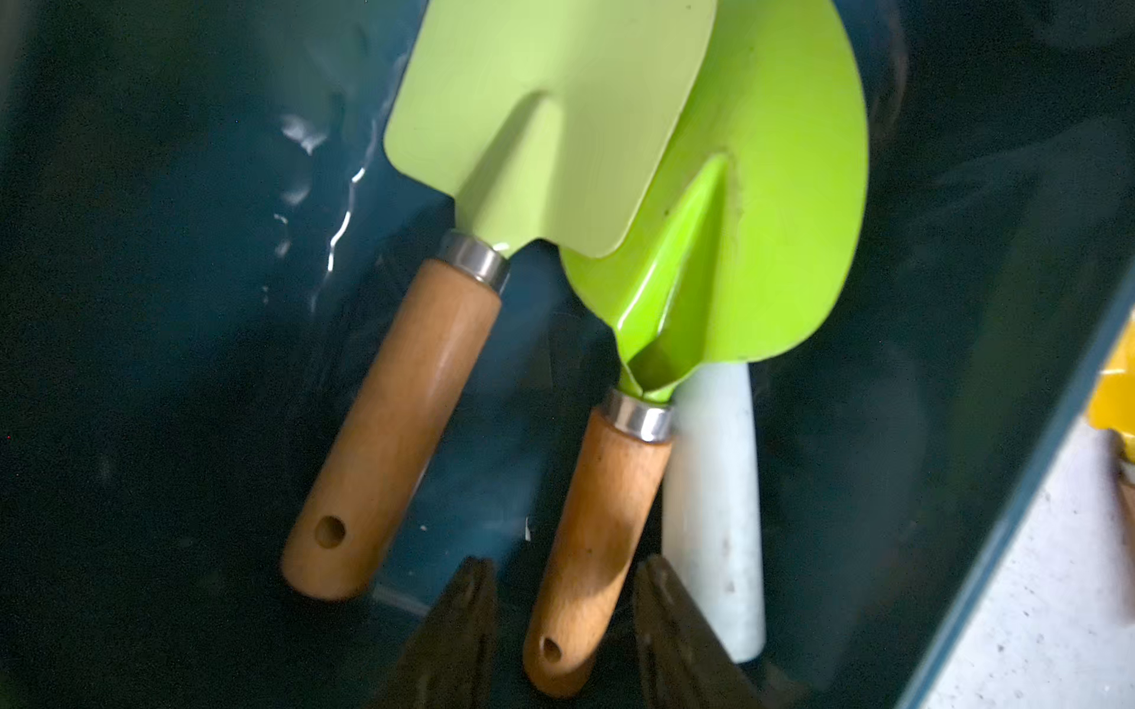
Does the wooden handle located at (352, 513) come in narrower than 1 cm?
Nope.
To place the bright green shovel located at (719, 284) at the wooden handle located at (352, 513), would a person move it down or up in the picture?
down
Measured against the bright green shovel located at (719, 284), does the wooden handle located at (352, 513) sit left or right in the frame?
left
